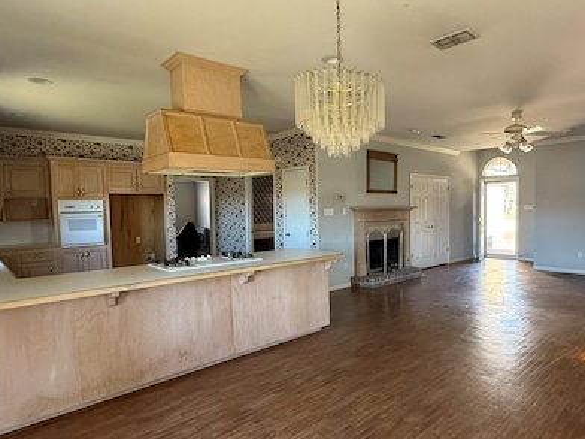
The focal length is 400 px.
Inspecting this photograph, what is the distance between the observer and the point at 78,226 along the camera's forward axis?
6.62 m

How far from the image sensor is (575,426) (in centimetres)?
231

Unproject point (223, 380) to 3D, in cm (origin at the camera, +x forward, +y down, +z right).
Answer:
(339, 134, -55)

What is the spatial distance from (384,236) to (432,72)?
165 inches

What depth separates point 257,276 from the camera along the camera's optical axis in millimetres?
3976

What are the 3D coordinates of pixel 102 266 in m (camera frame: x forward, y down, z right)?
(6.90, 0.77, -3.01)

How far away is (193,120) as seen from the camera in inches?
136

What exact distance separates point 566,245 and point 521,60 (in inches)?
222

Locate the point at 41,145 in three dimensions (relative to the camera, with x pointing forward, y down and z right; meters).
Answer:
(6.98, -1.17, -3.94)

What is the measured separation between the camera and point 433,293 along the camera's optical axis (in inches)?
241

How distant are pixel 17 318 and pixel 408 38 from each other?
337 cm

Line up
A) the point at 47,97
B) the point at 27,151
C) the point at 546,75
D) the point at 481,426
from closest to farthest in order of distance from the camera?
the point at 481,426 < the point at 546,75 < the point at 47,97 < the point at 27,151

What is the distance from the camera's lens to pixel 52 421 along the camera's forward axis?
293 centimetres

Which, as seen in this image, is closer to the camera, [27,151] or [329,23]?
[329,23]

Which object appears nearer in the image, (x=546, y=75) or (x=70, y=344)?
(x=70, y=344)

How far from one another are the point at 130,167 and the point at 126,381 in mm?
4685

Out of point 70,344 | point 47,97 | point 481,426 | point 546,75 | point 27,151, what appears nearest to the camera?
point 481,426

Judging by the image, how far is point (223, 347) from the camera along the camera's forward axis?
375 centimetres

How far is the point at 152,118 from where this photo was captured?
353 cm

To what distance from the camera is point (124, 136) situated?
24.4 feet

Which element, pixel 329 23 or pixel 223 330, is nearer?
pixel 329 23

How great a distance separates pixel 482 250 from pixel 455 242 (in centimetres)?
120

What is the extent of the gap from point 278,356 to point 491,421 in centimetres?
199
